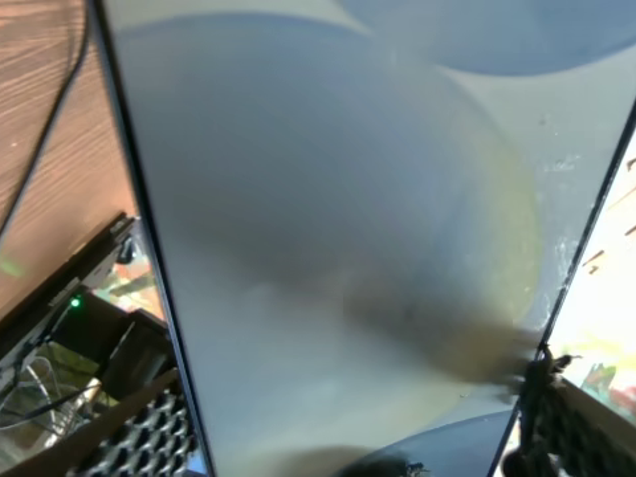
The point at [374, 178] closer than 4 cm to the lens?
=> No.
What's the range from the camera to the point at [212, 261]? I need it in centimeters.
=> About 7.2 cm.
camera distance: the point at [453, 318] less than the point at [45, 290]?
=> Yes.
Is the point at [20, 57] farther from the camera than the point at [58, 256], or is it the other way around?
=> The point at [58, 256].
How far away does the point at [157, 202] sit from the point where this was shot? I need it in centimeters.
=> About 6.6 cm.
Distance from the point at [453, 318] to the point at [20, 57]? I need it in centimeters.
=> About 27.3 cm.
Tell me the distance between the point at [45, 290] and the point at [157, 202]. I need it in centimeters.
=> About 47.2 cm.
